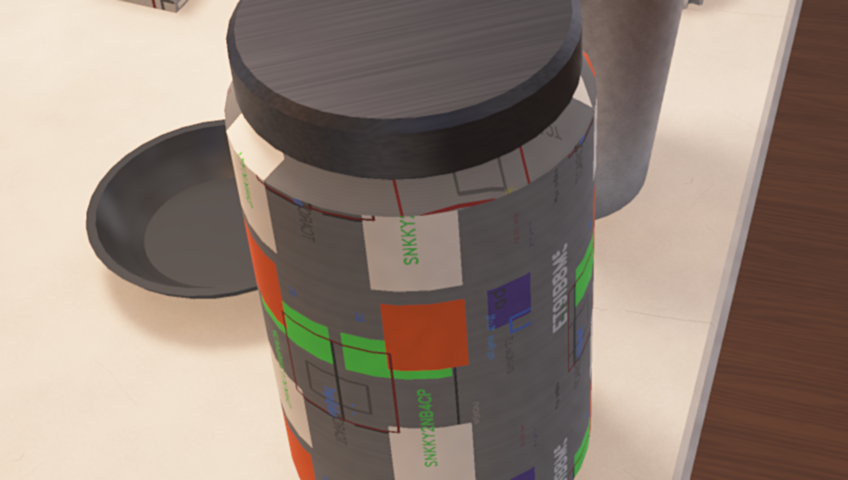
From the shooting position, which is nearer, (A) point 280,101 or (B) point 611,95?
(A) point 280,101

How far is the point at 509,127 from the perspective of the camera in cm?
28.3

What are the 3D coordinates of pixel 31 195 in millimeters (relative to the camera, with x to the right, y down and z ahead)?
(-125, -14, 476)

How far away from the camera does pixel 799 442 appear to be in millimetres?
1466

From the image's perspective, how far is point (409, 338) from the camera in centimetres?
31.0

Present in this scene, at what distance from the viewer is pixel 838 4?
6.544 ft

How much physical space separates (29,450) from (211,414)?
0.161 ft

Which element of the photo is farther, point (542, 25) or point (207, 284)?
point (207, 284)

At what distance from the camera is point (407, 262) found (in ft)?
0.968

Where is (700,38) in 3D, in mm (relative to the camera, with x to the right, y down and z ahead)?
(95, -69, 513)

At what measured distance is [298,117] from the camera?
282 mm

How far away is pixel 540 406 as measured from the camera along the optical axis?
0.339 meters

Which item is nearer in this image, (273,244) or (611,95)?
(273,244)

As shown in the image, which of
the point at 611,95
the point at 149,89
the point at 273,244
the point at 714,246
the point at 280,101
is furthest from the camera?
the point at 149,89

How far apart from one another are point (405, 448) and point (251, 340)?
0.100 meters

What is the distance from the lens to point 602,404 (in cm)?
39.8

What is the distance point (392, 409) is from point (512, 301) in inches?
1.53

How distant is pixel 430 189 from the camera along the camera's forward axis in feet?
0.940

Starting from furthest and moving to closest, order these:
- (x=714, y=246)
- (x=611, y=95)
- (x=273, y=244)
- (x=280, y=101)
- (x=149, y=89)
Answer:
(x=149, y=89), (x=714, y=246), (x=611, y=95), (x=273, y=244), (x=280, y=101)

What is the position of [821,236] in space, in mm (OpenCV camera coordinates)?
(446, -4, 1674)

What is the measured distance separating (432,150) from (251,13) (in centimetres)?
5.3

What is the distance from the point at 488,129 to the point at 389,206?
0.080 feet

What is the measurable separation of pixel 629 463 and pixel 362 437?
0.082 metres
